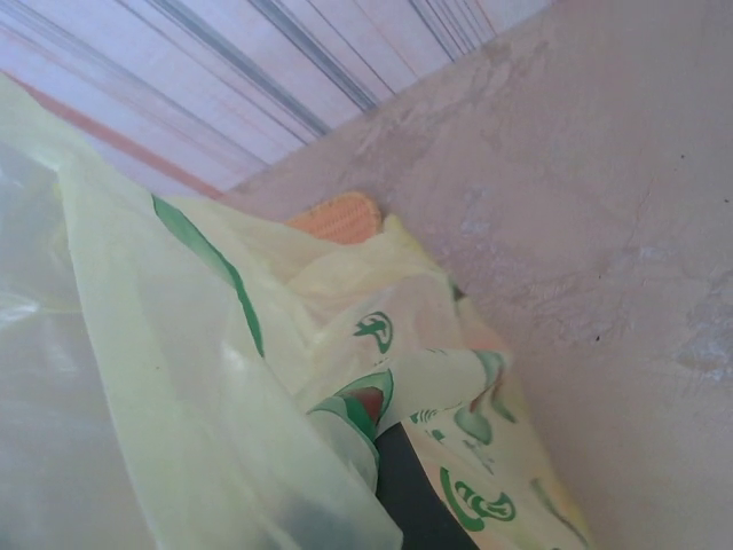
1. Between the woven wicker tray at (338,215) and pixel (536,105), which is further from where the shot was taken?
woven wicker tray at (338,215)
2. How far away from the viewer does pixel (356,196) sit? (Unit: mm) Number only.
534
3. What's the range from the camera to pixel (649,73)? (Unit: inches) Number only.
15
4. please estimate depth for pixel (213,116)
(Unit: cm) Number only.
64
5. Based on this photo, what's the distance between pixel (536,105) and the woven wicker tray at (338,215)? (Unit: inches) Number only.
10
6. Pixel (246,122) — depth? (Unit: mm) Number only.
644
